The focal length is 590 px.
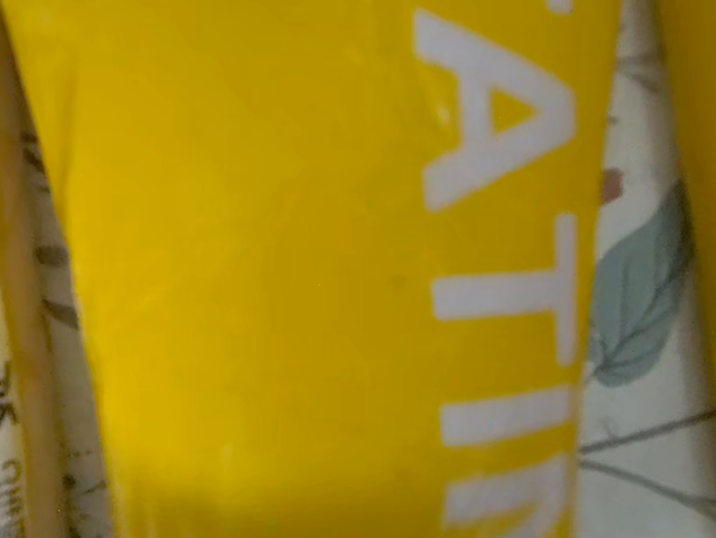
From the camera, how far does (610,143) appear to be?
0.093 meters

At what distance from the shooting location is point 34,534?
79 mm

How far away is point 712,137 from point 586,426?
1.73 inches

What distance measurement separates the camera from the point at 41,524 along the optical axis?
81 mm

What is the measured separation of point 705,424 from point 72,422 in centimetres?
10.1

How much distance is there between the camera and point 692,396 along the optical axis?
0.094m

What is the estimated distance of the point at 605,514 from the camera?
0.094 meters

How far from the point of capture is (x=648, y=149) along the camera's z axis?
0.305 feet

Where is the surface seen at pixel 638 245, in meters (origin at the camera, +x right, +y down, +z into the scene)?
(0.044, -0.003, 0.093)

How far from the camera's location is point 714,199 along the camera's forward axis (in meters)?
0.084

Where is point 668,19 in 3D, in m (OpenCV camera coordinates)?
(0.045, -0.033, 0.087)

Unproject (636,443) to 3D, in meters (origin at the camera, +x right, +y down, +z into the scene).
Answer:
(0.045, 0.027, 0.094)

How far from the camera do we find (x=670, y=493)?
0.094 meters

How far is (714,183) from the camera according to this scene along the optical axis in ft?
0.273
